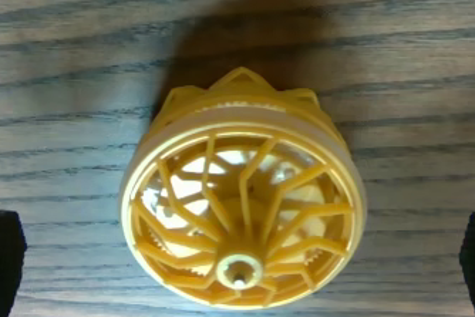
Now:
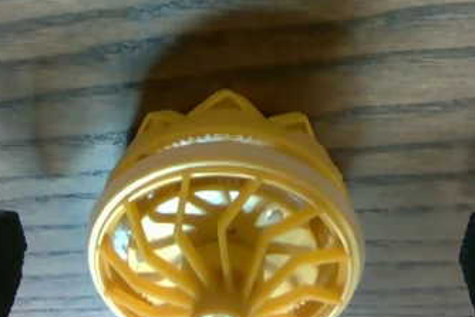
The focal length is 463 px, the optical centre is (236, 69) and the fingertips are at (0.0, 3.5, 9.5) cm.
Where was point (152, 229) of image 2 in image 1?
[180, 186]
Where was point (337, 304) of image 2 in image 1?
[343, 255]
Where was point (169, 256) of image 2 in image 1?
[196, 210]
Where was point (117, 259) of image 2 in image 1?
[147, 213]
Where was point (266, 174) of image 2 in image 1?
[281, 133]
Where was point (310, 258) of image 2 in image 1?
[319, 210]
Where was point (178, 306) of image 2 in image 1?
[203, 252]
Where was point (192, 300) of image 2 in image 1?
[217, 245]
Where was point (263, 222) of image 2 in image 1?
[277, 180]
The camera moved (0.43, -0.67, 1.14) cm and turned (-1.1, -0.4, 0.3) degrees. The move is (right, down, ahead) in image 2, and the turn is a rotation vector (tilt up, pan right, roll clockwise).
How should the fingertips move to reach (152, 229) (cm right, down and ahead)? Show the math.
In image 1: (180, 186)
Lens distortion: small
With the camera's turn undone = (180, 186) rotated by (1.1, 0.4, -0.3) degrees = (184, 177)
Parallax in y = 177 − 229 = -52 px
Pixels from centre = 177 − 69 = 108 px
Depth = (focal length × move down − pixels from centre × move ahead) ÷ parallax = (463 × (-0.67) − 108 × 1.14) ÷ (-52) = (-310.21 − 123.12) ÷ (-52) = -433.33 ÷ (-52) = 8.3 cm
Right of the camera = (x − centre x) × depth ÷ focal length = (152 − 236) × 8.3 ÷ 463 = -1.5 cm
Down from the camera = (y − centre y) × depth ÷ focal length = (229 − 69) × 8.3 ÷ 463 = 2.9 cm
From the fingertips = (right, down, depth) − fingertips = (-1.5, 2.9, 8.3) − (0.0, 3.5, 9.5) = (-1.5, -0.6, -1.2) cm
Between the fingers? maybe
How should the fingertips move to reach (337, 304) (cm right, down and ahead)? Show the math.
In image 1: (343, 255)
Lens distortion: small
With the camera's turn undone = (343, 255) rotated by (1.1, 0.4, -0.3) degrees = (347, 244)
Parallax in y = 244 − 304 = -60 px
Pixels from centre = 244 − 69 = 175 px
Depth = (focal length × move down − pixels from centre × move ahead) ÷ parallax = (463 × (-0.67) − 175 × 1.14) ÷ (-60) = (-310.21 − 199.5) ÷ (-60) = -509.71 ÷ (-60) = 8.5 cm
Right of the camera = (x − centre x) × depth ÷ focal length = (337 − 236) × 8.5 ÷ 463 = 1.9 cm
Down from the camera = (y − centre y) × depth ÷ focal length = (304 − 69) × 8.5 ÷ 463 = 4.3 cm
From the fingertips = (right, down, depth) − fingertips = (1.9, 4.3, 8.5) − (0.0, 3.5, 9.5) = (1.9, 0.8, -1.0) cm
Between the fingers? yes
